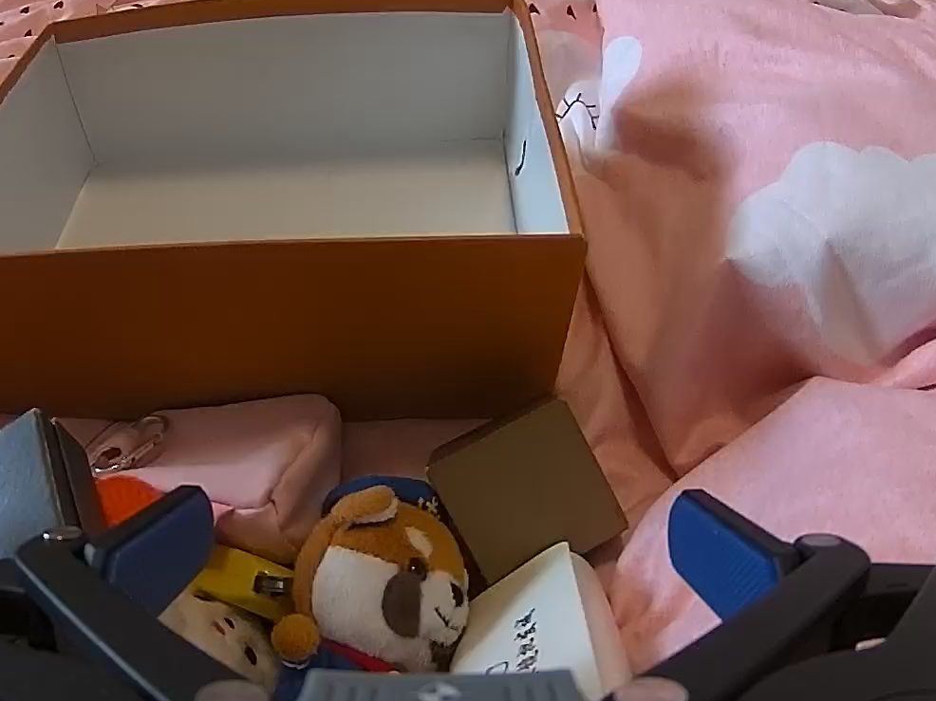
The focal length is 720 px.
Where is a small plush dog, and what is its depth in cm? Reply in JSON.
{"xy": [379, 578], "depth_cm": 21.5}
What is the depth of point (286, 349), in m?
0.287
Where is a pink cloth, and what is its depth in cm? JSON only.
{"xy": [895, 213], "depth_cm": 25.0}
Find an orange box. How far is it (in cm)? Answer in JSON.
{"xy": [326, 192], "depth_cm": 43.5}
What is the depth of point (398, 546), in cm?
22.5
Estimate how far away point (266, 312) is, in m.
0.268
